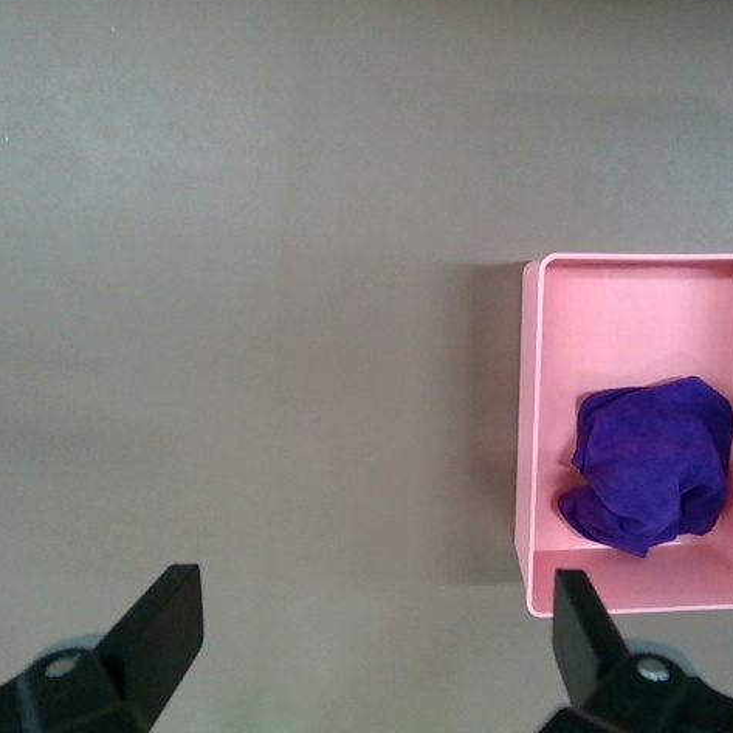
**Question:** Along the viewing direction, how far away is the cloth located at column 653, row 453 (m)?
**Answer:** 0.566

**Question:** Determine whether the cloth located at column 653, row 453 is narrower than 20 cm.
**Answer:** yes

